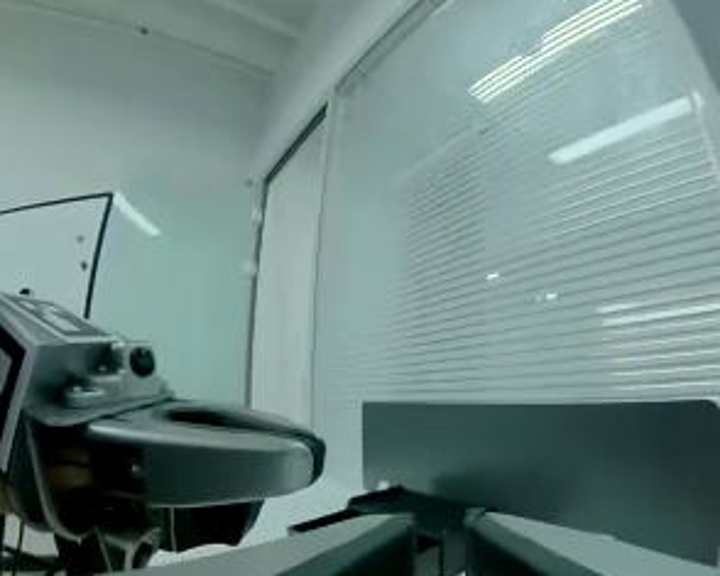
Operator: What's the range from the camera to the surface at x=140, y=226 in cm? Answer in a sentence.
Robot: It's 207 cm away.
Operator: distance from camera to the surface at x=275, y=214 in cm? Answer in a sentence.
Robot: I'd estimate 223 cm.
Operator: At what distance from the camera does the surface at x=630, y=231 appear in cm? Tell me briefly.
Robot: About 47 cm.
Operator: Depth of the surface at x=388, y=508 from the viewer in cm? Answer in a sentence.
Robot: That's 58 cm.
